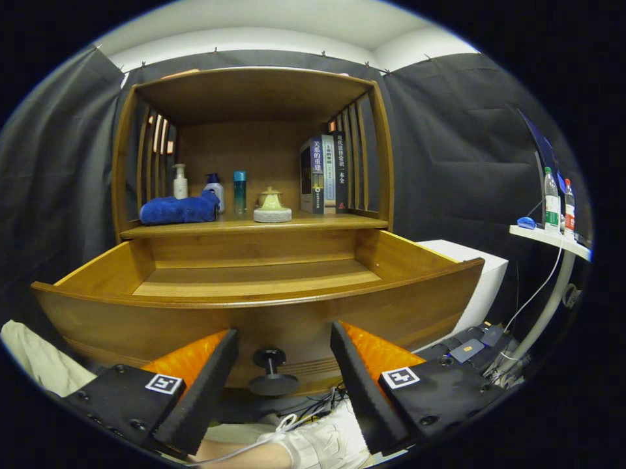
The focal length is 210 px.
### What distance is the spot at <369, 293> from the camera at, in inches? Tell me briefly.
In this image, the depth of the spot at <369, 293> is roughly 5.7 inches.

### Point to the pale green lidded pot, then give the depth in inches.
<272, 207>, 16.2 inches

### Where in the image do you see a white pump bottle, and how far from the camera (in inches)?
<180, 182>, 21.4 inches

